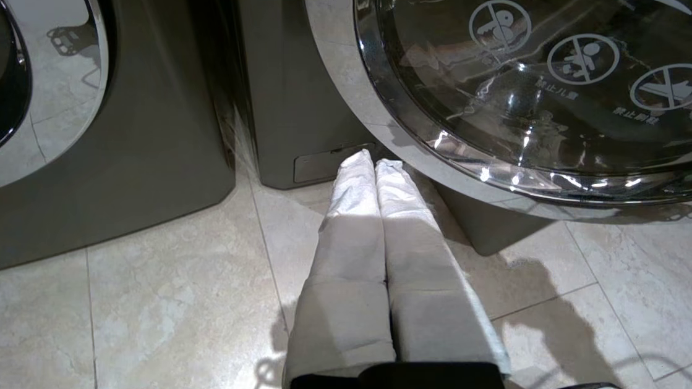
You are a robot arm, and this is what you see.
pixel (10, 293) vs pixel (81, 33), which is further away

pixel (10, 293)

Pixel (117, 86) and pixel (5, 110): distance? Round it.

4 inches

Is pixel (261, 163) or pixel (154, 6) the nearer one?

pixel (154, 6)

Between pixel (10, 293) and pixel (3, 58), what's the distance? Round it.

22 inches

